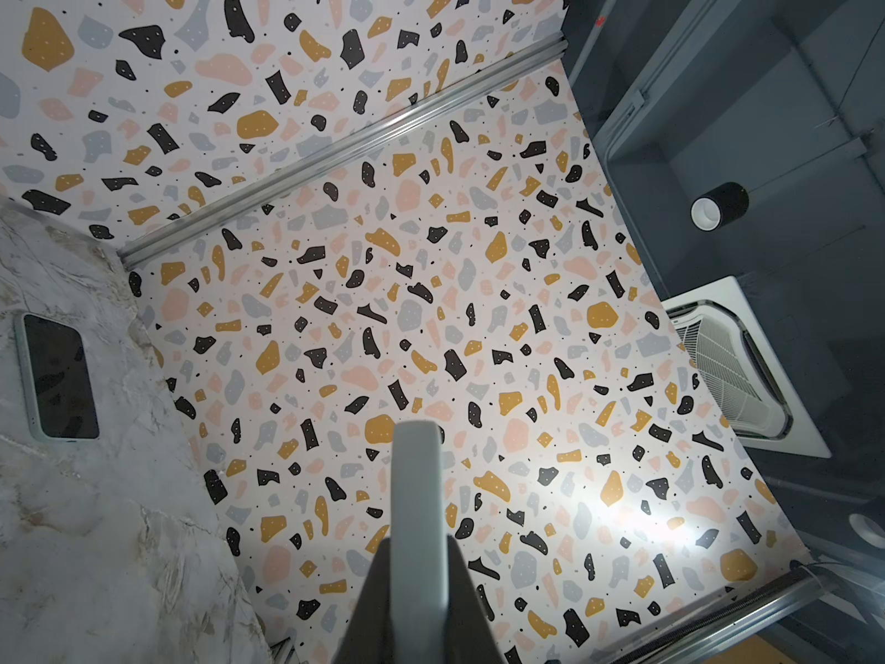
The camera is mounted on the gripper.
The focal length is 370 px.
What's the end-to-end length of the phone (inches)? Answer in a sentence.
The overall length of the phone works out to 6 inches.
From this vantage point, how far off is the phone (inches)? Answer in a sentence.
The distance between the lens and the phone is 17 inches.
